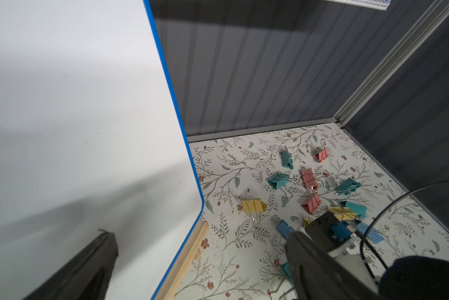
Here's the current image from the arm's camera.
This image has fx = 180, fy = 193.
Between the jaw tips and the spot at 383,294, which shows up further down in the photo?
the spot at 383,294
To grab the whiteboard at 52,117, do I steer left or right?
left
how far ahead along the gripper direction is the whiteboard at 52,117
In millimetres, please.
41
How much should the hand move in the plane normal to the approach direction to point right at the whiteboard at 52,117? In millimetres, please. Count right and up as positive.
(-89, 49)
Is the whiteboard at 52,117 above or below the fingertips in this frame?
above
